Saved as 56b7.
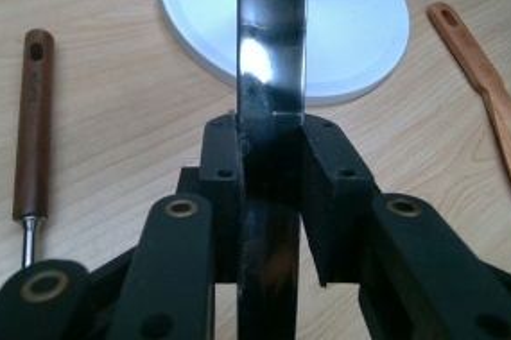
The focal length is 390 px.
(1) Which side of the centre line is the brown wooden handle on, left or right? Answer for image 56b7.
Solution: Left.
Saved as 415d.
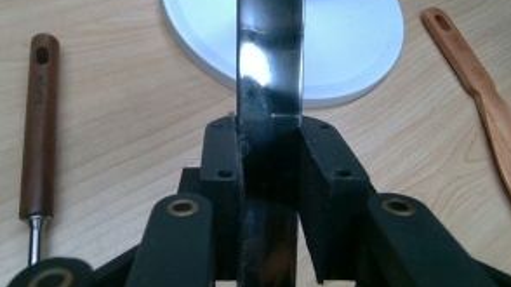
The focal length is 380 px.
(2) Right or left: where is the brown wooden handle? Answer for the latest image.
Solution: Left.
